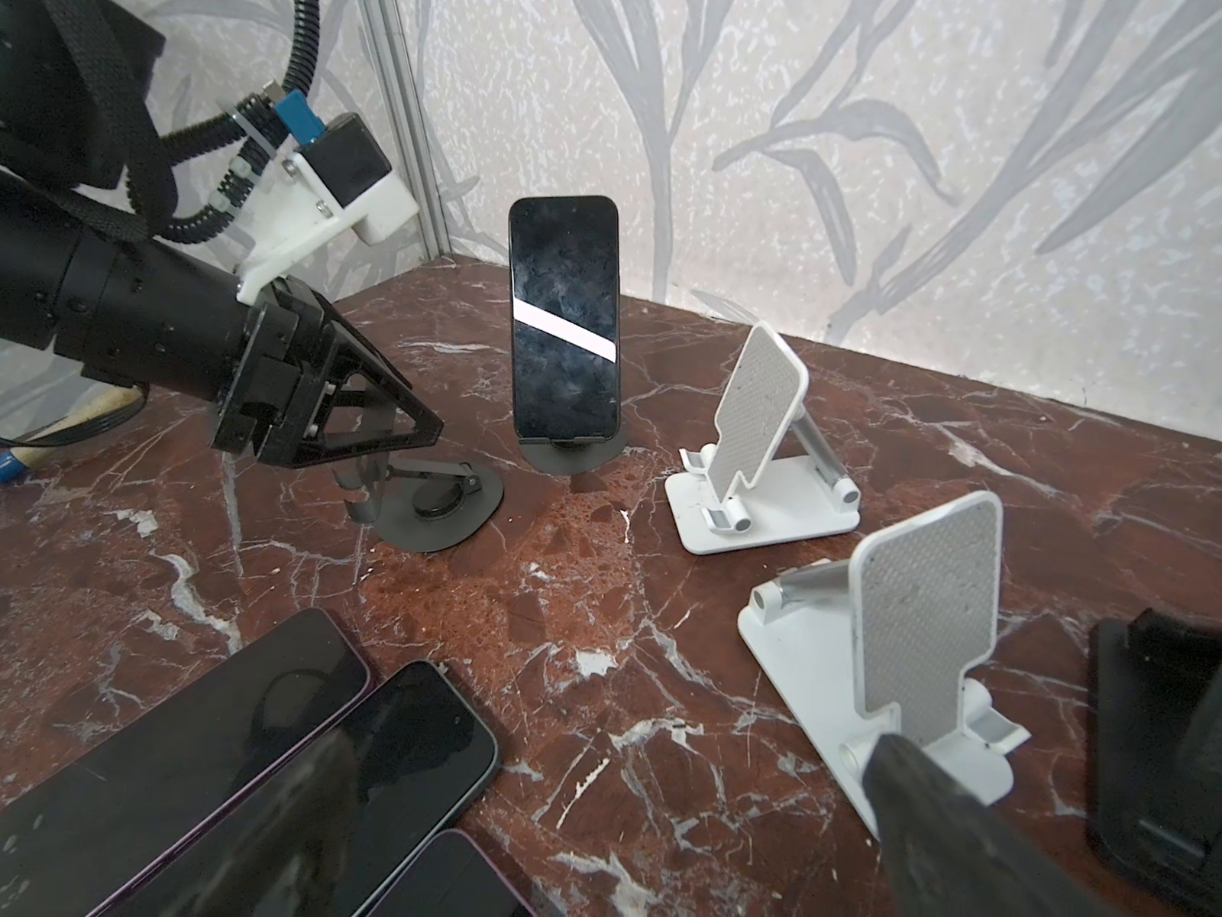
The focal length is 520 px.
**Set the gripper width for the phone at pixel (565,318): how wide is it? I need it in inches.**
roughly 3 inches

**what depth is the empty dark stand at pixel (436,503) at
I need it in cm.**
35 centimeters from the camera.

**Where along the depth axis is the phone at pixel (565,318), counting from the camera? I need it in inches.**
13 inches.

